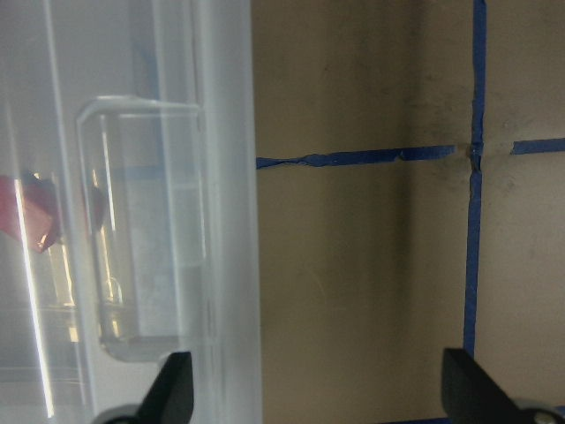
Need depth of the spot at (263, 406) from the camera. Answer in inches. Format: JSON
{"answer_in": 13.9}
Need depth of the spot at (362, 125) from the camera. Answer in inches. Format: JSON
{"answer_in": 12.2}
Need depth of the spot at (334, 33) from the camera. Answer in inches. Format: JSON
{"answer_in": 11.6}
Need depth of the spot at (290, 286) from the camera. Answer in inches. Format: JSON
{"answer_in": 13.1}
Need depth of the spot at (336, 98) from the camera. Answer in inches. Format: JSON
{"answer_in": 12.0}
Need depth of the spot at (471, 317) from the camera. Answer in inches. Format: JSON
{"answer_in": 13.6}
